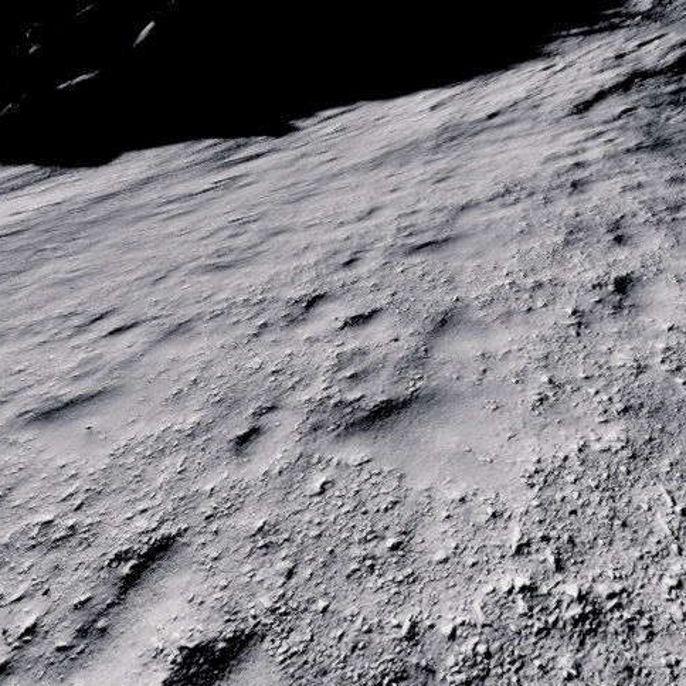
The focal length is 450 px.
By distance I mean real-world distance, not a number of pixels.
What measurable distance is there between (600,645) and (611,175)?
8.81 m

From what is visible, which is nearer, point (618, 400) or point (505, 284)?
point (618, 400)

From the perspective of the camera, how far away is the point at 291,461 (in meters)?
4.27

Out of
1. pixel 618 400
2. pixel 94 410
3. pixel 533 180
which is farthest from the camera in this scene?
pixel 533 180

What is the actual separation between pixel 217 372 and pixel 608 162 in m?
9.04

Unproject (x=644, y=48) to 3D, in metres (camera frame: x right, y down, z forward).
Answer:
(11.16, -10.91, 16.30)

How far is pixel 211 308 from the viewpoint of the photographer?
7.50 meters

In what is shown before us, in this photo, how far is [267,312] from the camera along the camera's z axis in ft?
22.7

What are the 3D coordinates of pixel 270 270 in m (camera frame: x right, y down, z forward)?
(-1.35, -1.37, 8.38)

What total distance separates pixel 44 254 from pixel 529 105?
15900 mm

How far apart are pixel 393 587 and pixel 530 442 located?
5.47 feet

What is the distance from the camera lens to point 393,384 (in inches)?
192

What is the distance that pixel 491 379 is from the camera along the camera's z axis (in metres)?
4.63

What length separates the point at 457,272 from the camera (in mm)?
6709

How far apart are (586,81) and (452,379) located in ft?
52.2

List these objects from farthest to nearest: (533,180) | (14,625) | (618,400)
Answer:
(533,180)
(618,400)
(14,625)

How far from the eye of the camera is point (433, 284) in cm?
658

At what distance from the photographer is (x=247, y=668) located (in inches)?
114

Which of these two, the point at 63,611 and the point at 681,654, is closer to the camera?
the point at 681,654

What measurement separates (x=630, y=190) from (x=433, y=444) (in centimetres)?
680

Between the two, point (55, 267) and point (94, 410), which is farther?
point (55, 267)

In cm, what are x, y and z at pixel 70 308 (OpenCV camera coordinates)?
(-535, -70, 895)

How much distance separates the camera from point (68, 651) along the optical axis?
3.22m
